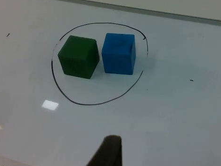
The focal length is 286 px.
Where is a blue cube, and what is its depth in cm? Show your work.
Location: (119, 54)
Edge pixels: (117, 73), (120, 33)
Span in the image = √((120 - 117)² + (73 - 33)²) = 40 px
Real span ≈ 6.7 cm
Distance = focal length · real span / span in the image = 286 · 6.7 / 40 = 47.9 cm
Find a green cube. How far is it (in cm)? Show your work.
Location: (78, 56)
Edge pixels: (58, 53), (98, 60)
Span in the image = √((98 - 58)² + (60 - 53)²) = 41 px
Real span ≈ 7.1 cm
Distance = focal length · real span / span in the image = 286 · 7.1 / 41 = 49.5 cm
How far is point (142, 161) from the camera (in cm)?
38.9
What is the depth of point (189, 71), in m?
0.491
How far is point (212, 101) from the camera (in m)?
0.449
